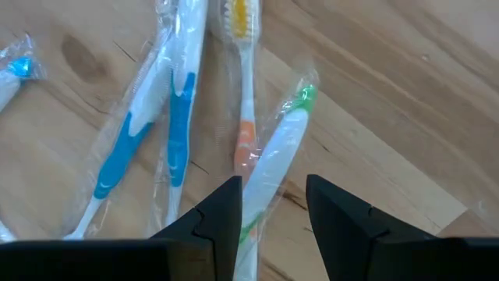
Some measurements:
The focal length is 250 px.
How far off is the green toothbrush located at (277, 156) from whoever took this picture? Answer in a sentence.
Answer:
It's about 12.7 cm away.
